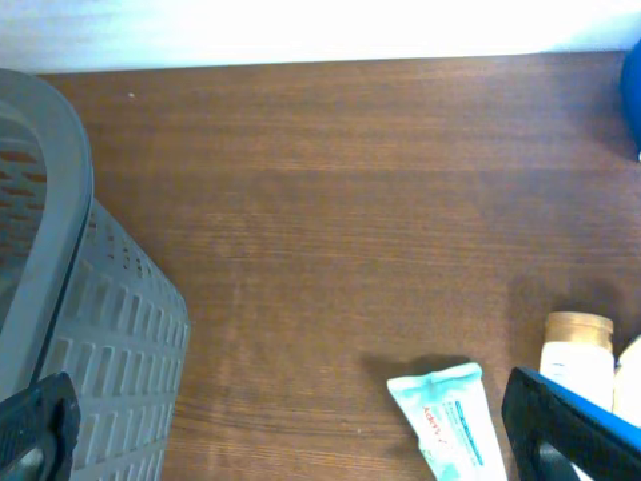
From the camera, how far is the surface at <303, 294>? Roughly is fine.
44 centimeters
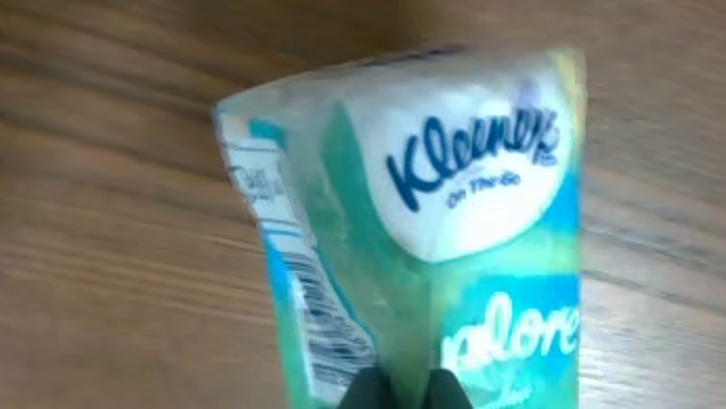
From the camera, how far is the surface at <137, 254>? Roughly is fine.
15 centimeters
